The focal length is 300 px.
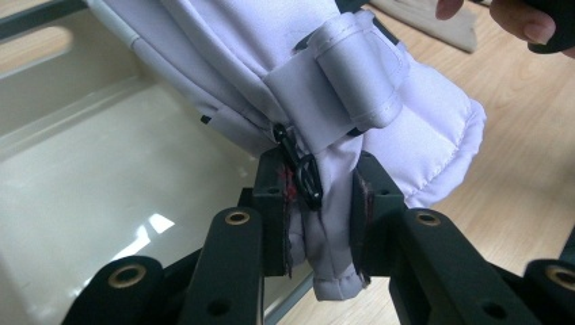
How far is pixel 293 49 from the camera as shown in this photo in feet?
0.293

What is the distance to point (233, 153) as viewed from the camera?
0.276m

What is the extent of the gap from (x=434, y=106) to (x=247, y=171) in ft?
0.597

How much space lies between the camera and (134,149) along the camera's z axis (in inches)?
10.33

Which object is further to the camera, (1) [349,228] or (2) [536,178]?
(2) [536,178]

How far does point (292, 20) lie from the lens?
0.089 meters

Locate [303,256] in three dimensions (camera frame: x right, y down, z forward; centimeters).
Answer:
(0.5, 3.2, 10.0)

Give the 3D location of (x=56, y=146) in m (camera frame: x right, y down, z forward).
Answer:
(-0.201, -0.014, 0.254)

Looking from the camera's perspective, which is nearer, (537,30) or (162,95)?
(537,30)

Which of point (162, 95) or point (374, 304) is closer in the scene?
point (374, 304)

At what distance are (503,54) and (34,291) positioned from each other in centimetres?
56.3

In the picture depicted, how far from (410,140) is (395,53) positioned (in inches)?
1.24

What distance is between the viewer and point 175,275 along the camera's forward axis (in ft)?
0.217

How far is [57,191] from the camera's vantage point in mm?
237

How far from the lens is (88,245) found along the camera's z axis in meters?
0.223

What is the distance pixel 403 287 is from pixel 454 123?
0.075 meters

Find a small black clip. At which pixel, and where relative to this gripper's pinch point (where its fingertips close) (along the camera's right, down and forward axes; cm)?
(305, 178), offset (-0.4, -0.3, -2.4)

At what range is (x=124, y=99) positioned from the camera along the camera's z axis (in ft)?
0.929
